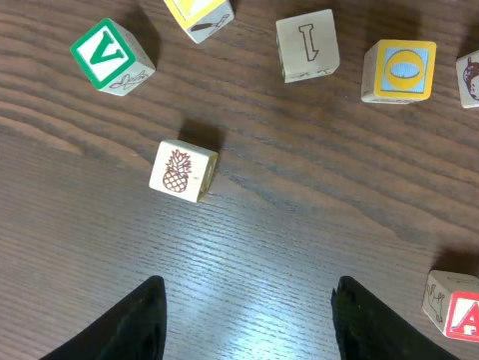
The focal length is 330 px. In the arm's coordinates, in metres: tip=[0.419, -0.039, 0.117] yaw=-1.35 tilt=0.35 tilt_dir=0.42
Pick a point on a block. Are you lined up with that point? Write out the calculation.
Block: pixel (307, 40)
Spot straight below the gripper: (258, 210)
Error right in the image ≈ 0.025 m
Error up in the image ≈ 0.099 m
Image right, in the arm's axes = (cos(yaw), sin(yaw)) = (cos(-1.35), sin(-1.35)) = (0.219, -0.976)
Image up, in the arm's axes = (-sin(yaw), cos(yaw)) = (0.976, 0.219)
Move = error right * image right + error up * image up = 0.025 * (0.219, -0.976) + 0.099 * (0.976, 0.219) = (0.102, -0.003) m
New position = tip + move = (0.419, -0.039) + (0.102, -0.003) = (0.521, -0.042) m
Distance to move = sqrt(0.102^2 + (-0.003)^2) = 0.102 m
Lined up (within 0.02 m)? 0.102 >= 0.02, so no
